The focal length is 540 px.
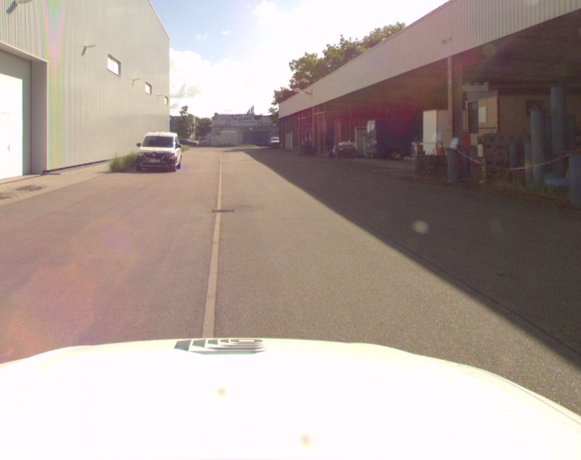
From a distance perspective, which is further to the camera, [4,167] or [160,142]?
[160,142]

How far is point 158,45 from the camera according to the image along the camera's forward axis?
179 ft

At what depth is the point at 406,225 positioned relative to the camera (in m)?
9.28

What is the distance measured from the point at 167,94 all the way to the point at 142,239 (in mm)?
59390

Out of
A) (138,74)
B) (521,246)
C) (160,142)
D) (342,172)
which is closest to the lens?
(521,246)

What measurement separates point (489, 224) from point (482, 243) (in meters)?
1.57

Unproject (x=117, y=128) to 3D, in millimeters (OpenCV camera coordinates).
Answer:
(-11337, -6359, 33388)

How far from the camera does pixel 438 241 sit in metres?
7.95

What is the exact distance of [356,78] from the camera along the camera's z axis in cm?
2947

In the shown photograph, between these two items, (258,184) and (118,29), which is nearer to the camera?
(258,184)

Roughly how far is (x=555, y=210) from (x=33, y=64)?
59.4ft

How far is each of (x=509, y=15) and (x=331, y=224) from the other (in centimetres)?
842

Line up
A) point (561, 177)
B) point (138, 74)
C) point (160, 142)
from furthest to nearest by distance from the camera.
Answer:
point (138, 74), point (160, 142), point (561, 177)

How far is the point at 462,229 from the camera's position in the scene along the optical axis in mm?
8829

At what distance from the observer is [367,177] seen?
63.9 feet

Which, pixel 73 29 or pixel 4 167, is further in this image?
pixel 73 29

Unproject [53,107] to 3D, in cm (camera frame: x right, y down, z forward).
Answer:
(-966, -479, 2034)

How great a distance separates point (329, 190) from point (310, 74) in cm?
6049

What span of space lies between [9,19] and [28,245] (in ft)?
38.8

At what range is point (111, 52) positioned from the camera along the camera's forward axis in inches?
1221

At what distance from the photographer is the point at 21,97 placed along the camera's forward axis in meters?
18.5

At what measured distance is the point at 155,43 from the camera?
5248cm

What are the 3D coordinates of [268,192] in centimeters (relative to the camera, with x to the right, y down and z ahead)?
(-68, -105, 1518)
